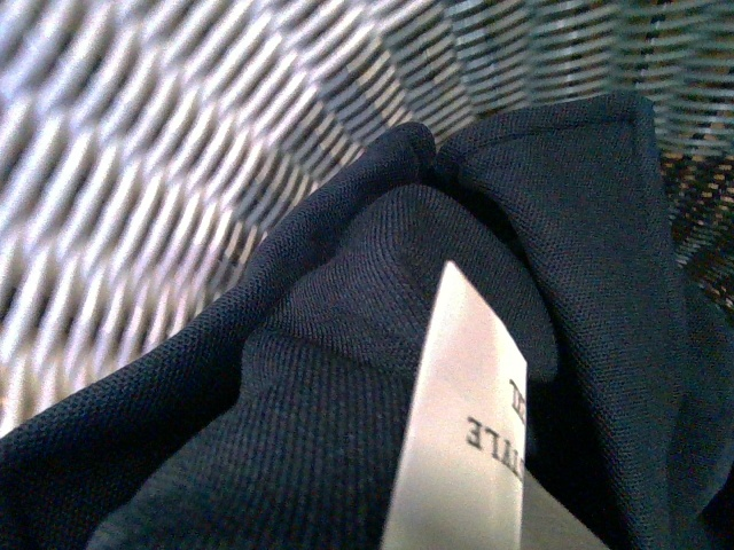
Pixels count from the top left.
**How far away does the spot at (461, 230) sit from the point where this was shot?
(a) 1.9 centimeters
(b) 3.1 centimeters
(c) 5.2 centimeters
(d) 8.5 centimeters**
(d)

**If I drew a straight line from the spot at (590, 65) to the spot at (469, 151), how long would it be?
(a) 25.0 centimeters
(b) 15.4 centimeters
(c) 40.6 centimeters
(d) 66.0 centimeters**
(b)

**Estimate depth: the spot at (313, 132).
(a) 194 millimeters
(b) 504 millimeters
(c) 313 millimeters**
(a)

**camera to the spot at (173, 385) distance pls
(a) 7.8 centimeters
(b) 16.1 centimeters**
(a)

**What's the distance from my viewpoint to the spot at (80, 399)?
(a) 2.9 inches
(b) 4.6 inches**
(a)

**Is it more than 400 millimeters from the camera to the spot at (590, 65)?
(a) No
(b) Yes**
(a)

